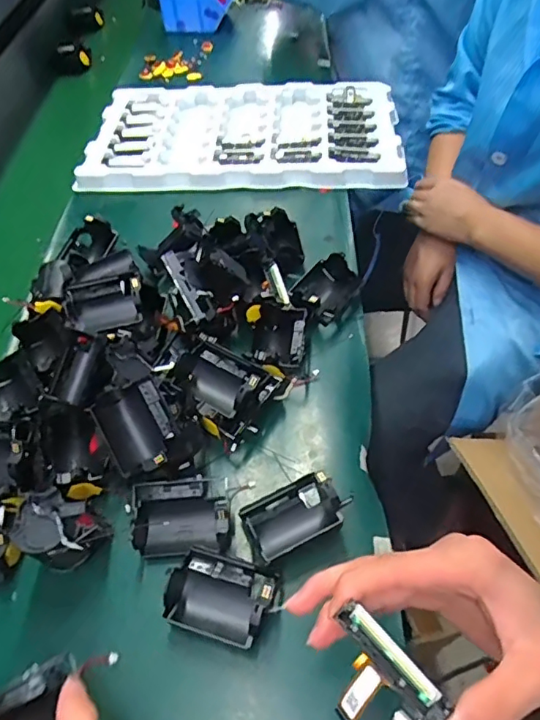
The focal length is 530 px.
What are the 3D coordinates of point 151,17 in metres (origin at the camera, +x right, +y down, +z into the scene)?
(-0.231, -0.669, 1.042)

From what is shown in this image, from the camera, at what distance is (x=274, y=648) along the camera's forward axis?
36.6 cm

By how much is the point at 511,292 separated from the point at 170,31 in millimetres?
817

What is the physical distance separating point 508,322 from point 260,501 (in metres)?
0.46

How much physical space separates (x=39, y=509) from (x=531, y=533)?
0.51m

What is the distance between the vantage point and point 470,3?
2.926 ft

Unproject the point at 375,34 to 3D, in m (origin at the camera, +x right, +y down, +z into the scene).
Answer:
(0.187, -0.580, 0.949)

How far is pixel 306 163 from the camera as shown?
70.1cm

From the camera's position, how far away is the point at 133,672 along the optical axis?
0.36 m

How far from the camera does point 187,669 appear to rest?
358mm

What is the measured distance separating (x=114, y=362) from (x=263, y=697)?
26.6 centimetres

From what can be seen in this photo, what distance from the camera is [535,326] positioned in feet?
2.32

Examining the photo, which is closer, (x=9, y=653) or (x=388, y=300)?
(x=9, y=653)

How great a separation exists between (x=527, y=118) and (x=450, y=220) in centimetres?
15.6

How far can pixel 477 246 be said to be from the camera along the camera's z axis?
73.6 centimetres

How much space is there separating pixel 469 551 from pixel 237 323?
0.31 metres

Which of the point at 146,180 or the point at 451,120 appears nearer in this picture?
the point at 146,180

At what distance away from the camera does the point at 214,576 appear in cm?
38.4

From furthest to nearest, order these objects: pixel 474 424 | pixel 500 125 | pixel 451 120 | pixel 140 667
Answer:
pixel 451 120, pixel 474 424, pixel 500 125, pixel 140 667

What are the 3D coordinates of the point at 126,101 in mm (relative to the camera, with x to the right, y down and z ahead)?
(-224, -402, 829)

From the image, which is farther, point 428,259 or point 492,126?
point 428,259

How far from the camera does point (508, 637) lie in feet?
0.87

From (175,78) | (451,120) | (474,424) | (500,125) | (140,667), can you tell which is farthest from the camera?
(175,78)
